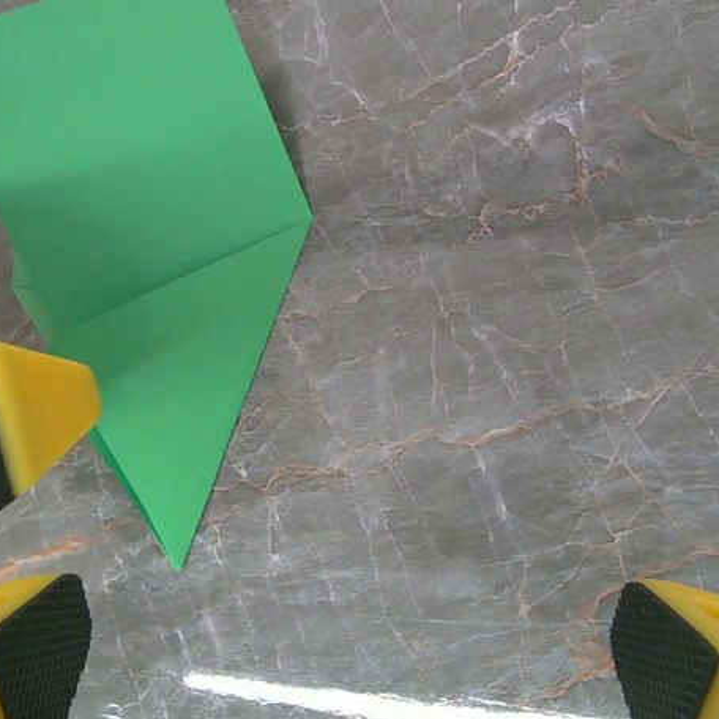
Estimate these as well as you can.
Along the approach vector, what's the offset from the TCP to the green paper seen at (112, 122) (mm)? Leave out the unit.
150

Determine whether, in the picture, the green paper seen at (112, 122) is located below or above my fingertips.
above

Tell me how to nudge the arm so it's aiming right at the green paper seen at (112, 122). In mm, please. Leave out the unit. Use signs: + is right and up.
[-79, 59]

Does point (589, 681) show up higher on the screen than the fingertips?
no

